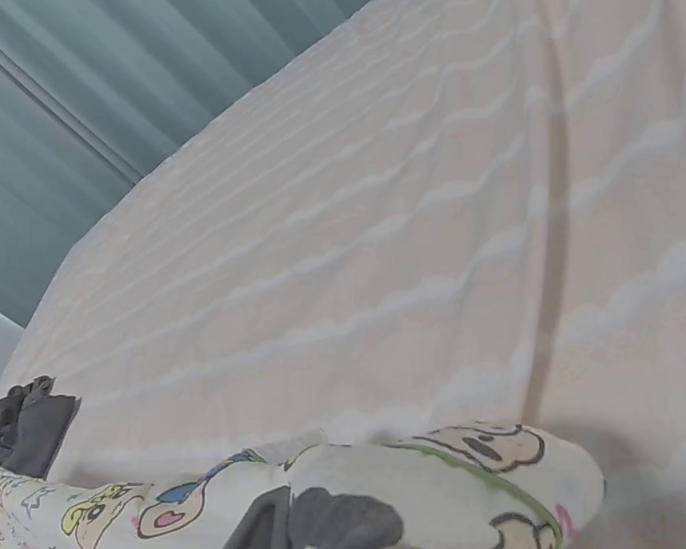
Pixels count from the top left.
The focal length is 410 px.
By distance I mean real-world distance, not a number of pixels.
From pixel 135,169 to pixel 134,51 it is 490 mm.
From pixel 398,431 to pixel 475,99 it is 274 mm.
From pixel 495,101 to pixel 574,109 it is 82 mm.
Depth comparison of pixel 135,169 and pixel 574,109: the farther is pixel 135,169.
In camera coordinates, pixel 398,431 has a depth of 206 mm.
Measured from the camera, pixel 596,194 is 205 mm away.
